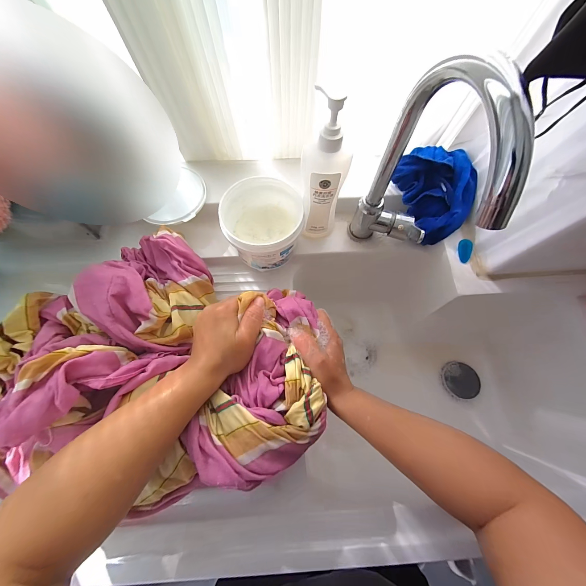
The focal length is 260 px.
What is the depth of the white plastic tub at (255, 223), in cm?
41.9
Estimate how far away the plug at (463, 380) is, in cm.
56.0
